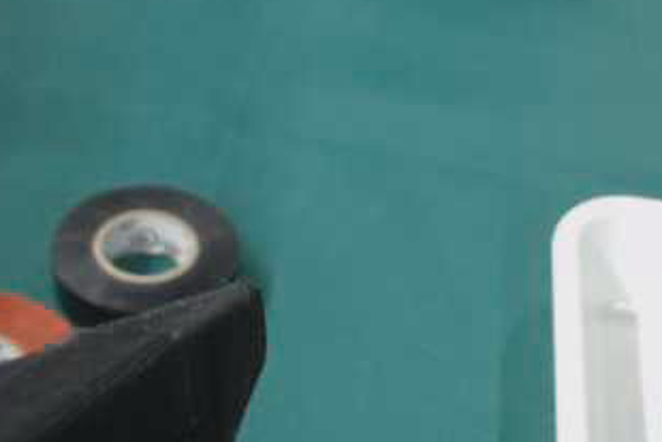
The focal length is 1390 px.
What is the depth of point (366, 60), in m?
0.607
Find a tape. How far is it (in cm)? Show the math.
Position in the image: (146, 246)
Edges: (54, 269), (230, 225)
Span in the image = √((230 − 54)² + (269 − 225)²) = 181 px
Real span ≈ 6.3 cm
Distance = focal length × real span ÷ span in the image = 1390 × 6.3 ÷ 181 = 48.4 cm
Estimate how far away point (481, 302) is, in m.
0.516
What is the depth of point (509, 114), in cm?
59.9
